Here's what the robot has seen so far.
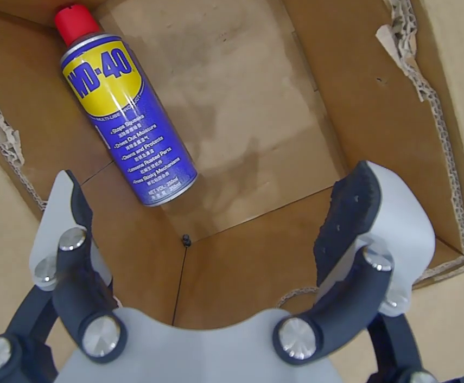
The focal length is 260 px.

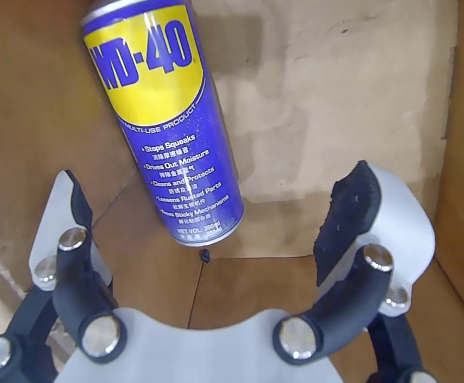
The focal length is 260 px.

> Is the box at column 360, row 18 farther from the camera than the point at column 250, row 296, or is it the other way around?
the point at column 250, row 296
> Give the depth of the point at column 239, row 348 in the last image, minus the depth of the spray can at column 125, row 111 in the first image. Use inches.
-5.9 inches
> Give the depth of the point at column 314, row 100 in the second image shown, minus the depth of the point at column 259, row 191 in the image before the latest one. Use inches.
-5.2 inches
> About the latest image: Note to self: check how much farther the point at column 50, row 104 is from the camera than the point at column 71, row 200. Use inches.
around 0.8 inches
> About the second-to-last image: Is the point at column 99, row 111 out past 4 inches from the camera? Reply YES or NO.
YES
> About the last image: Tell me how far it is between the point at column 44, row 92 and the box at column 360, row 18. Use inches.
around 7.3 inches
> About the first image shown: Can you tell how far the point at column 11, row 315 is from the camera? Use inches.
around 6.7 inches
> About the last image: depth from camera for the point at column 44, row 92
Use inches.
around 4.3 inches
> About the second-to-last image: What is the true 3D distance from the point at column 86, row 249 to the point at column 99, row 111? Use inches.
around 6.7 inches
